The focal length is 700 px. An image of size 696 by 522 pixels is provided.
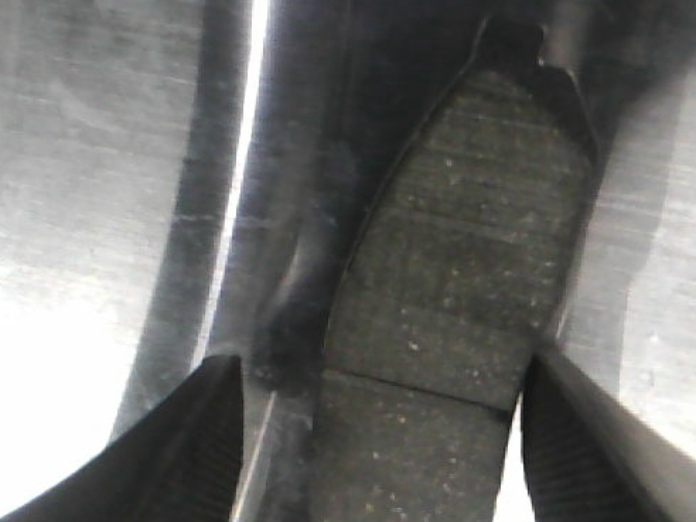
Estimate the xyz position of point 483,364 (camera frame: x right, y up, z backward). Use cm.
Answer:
(2.3, -1.8, -11.8)

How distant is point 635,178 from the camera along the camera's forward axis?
11.9 centimetres

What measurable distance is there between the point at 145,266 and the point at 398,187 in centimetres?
5.6

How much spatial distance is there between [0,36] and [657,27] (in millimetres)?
115

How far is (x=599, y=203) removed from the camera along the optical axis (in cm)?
12.2

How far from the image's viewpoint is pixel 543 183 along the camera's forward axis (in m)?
0.11

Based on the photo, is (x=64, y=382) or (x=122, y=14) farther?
(x=64, y=382)

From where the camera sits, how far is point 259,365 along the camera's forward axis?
14.4 centimetres

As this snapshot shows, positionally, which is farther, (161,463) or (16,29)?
(16,29)

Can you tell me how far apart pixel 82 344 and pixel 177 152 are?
47mm

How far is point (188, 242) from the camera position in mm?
138

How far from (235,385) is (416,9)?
0.07 m

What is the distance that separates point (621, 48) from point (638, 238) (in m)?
0.03

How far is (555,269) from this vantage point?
0.11 meters

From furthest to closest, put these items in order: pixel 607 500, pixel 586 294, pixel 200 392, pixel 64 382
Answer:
1. pixel 64 382
2. pixel 586 294
3. pixel 200 392
4. pixel 607 500

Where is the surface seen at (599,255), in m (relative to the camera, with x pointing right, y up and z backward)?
(0.045, 0.001, -0.124)

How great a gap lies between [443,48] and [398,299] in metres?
0.04

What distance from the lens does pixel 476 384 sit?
119mm

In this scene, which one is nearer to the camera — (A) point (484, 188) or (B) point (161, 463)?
(B) point (161, 463)

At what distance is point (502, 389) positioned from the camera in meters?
0.12

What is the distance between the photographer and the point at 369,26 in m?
0.12

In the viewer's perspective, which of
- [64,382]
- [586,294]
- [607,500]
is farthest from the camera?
[64,382]

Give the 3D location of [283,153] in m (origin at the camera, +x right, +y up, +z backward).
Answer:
(-0.012, 0.020, -0.129)
